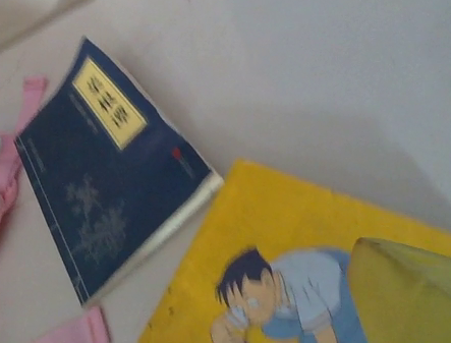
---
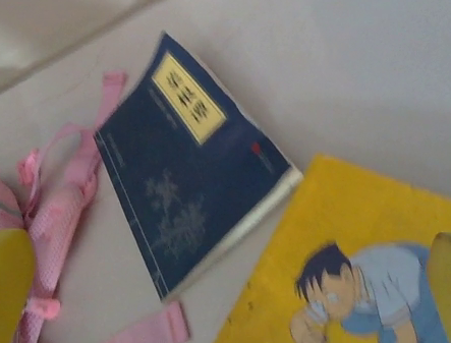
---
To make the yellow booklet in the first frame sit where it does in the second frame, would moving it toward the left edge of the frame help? No.
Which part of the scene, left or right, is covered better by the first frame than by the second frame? Right.
